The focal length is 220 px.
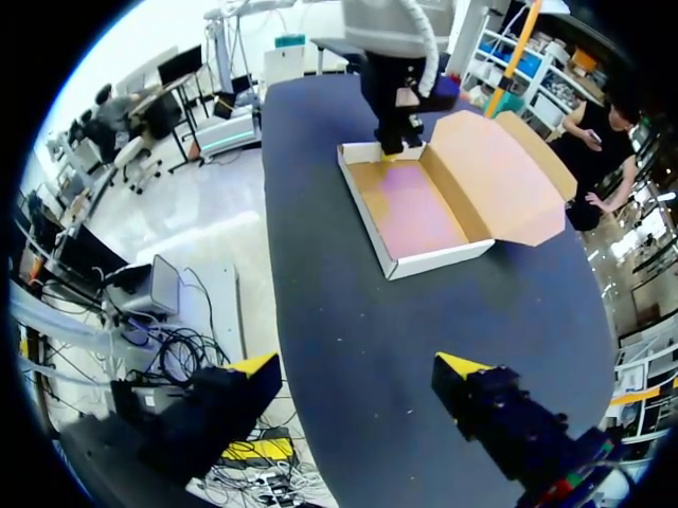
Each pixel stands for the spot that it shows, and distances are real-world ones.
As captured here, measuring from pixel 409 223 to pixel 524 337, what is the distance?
0.23 meters

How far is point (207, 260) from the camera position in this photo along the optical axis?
976 millimetres

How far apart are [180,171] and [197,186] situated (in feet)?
1.26

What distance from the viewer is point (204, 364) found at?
2.292 feet

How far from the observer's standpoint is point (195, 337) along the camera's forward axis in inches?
28.88

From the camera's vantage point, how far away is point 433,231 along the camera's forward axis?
0.27 m

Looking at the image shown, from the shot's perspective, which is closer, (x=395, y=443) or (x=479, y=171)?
(x=395, y=443)

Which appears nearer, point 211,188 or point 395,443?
point 395,443

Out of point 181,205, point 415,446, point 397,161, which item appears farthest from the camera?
point 181,205

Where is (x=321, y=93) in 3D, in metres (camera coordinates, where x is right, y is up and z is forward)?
(-0.085, 0.456, 0.426)

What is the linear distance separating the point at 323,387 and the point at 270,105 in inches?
22.26

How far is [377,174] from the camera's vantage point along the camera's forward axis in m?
0.30

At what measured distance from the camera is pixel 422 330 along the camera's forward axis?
22.1 cm

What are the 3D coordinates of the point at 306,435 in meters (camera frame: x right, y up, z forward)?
(-0.046, -0.157, 0.167)

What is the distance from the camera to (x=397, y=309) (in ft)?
0.75

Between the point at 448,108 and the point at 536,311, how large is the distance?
30.6 centimetres

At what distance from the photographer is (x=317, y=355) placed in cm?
20.1

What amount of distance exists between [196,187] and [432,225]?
1.61 metres

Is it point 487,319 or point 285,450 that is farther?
point 285,450

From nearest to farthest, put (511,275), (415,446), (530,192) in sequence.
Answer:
1. (415,446)
2. (530,192)
3. (511,275)

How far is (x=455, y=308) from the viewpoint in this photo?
236mm

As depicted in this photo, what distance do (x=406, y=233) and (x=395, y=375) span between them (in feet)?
0.54

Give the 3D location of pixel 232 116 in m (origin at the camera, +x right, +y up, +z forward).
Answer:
(-0.848, 1.077, 1.082)
